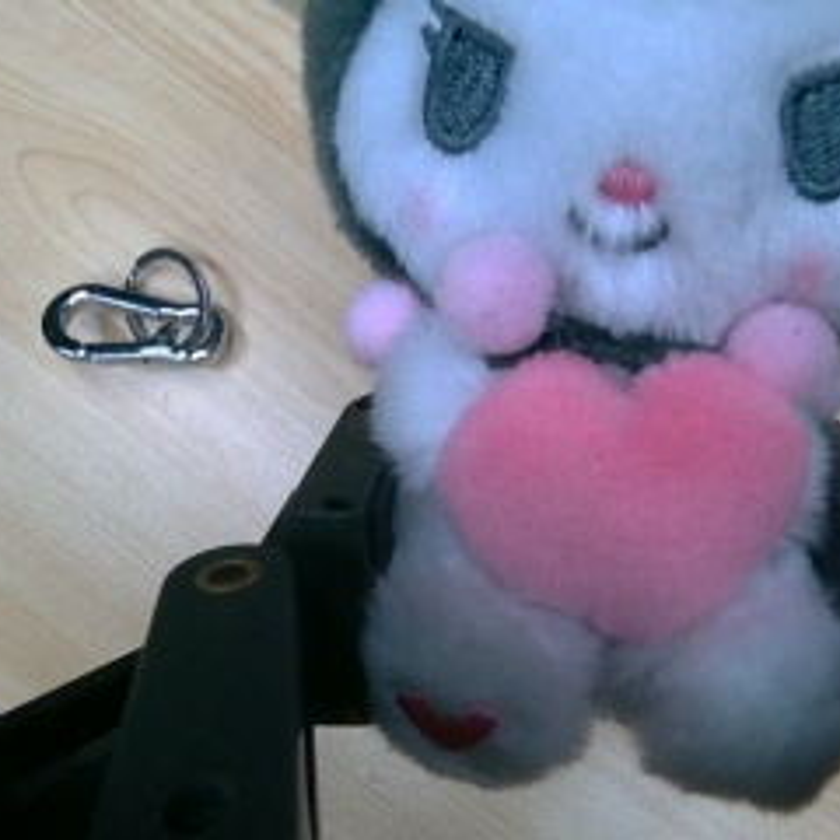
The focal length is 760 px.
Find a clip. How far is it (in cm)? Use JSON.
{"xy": [180, 330], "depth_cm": 21.3}
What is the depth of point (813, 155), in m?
0.069
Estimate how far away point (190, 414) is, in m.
0.216
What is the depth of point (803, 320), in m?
0.074
